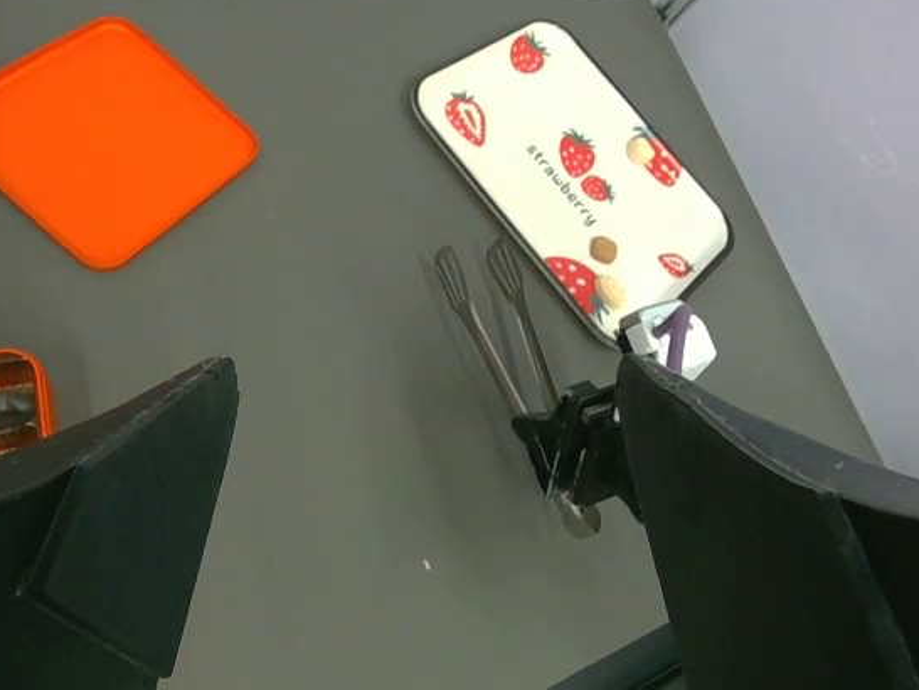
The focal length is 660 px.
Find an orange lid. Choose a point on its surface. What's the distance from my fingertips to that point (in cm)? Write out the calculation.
Where the fingertips would meet: pixel (425, 371), depth ≈ 14.9 cm
Orange lid: pixel (96, 133), depth ≈ 54.4 cm
Ahead = object depth − fingertip depth = 54.4 − 14.9 = 39.5 cm
Right of the fingertips ≈ -27.1 cm
Down from the fingertips ≈ -14.7 cm
Distance = √(ahead² + right² + down²) = √(39.5² + (-27.1)² + (-14.7)²) = 50.1 cm
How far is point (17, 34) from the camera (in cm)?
55.2
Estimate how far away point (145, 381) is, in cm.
49.0
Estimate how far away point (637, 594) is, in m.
0.568
